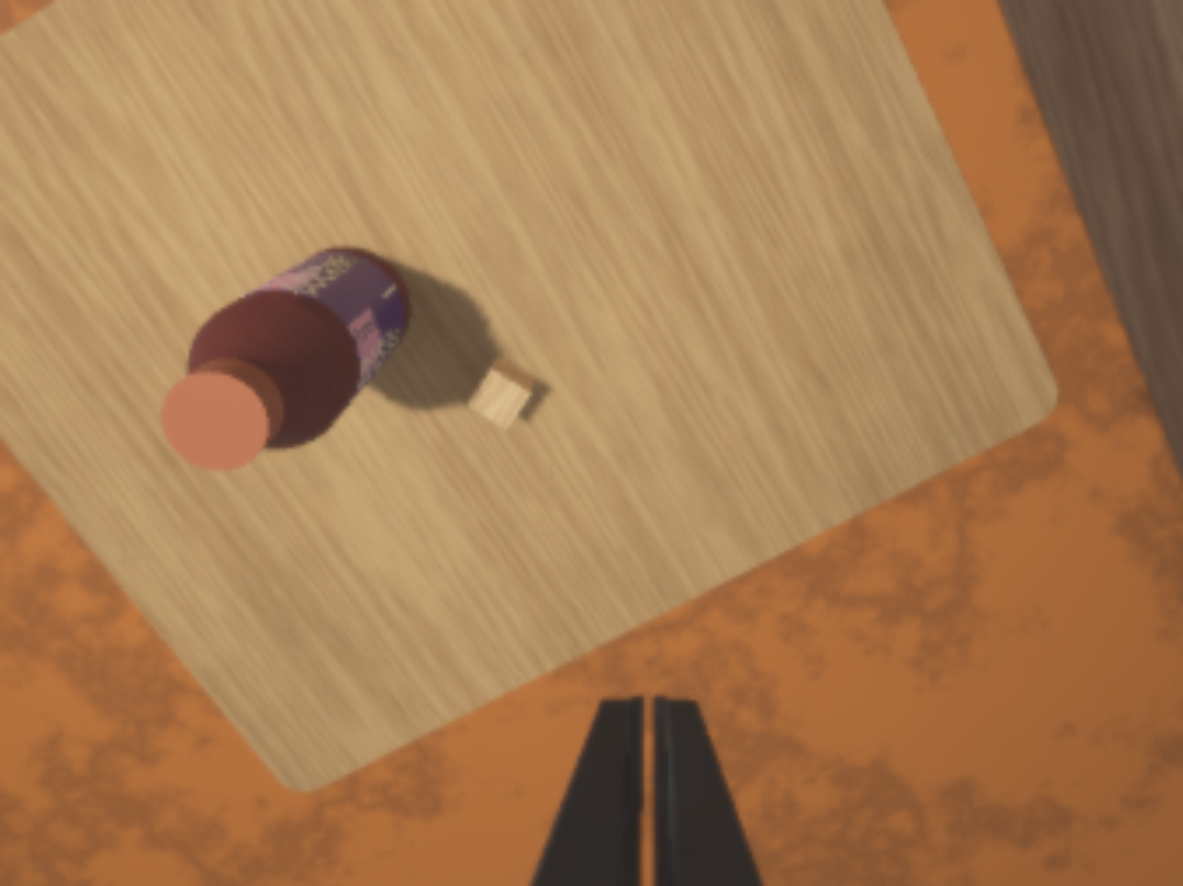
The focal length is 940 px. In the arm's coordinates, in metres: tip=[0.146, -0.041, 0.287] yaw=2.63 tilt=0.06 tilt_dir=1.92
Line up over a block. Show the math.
Block: pixel (502, 393)
Where the gripper would land: (623, 253)
Gap right in the image: about -0.051 m
Gap up in the image: about -0.057 m
Image right, in the arm's axes = (cos(yaw), sin(yaw)) = (cos(2.63), sin(2.63)) = (-0.872, 0.490)
Image up, in the arm's axes = (-sin(yaw), cos(yaw)) = (-0.490, -0.872)
Move = gap right * image right + gap up * image up = -0.051 * (-0.872, 0.490) + (-0.057) * (-0.490, -0.872) = (0.072, 0.025) m
Goal = tip + move = (0.146, -0.041) + (0.072, 0.025) = (0.218, -0.016) m
Distance to move = sqrt(0.072^2 + 0.025^2) = 0.076 m
Lined up before moving (within 0.02 m)? 0.076 >= 0.02, so no
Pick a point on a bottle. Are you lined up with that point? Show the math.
Bottle: pixel (285, 358)
Where the gripper would land: (623, 253)
Gap right in the image: about -0.104 m
Gap up in the image: about -0.013 m
Image right, in the arm's axes = (cos(yaw), sin(yaw)) = (cos(2.63), sin(2.63)) = (-0.872, 0.490)
Image up, in the arm's axes = (-sin(yaw), cos(yaw)) = (-0.490, -0.872)
Move = gap right * image right + gap up * image up = -0.104 * (-0.872, 0.490) + (-0.013) * (-0.490, -0.872) = (0.097, -0.040) m
Goal = tip + move = (0.146, -0.041) + (0.097, -0.040) = (0.243, -0.081) m
Distance to move = sqrt(0.097^2 + (-0.040)^2) = 0.105 m
Lined up (within 0.02 m)? 0.105 >= 0.02, so no
